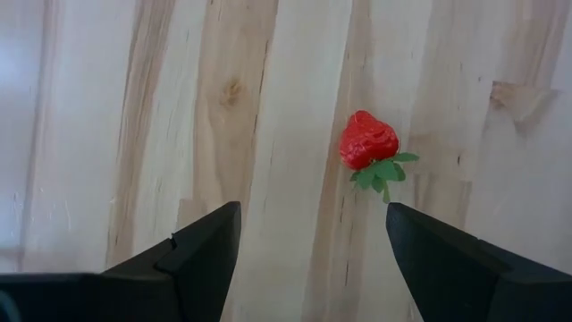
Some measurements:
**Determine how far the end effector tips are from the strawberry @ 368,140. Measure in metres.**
0.06 m

